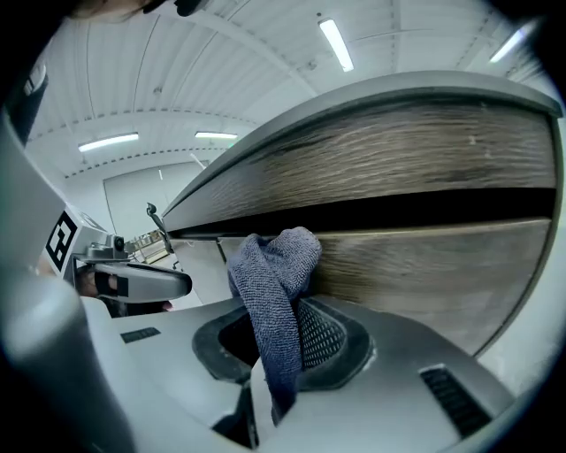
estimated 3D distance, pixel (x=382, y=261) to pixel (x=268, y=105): 392 cm
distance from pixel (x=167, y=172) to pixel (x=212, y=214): 486 cm
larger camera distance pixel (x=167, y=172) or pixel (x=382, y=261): pixel (x=167, y=172)
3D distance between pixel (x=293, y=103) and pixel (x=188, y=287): 408 cm
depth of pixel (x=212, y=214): 17 cm
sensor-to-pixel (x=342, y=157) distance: 7 cm
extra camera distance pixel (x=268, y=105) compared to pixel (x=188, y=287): 249 cm
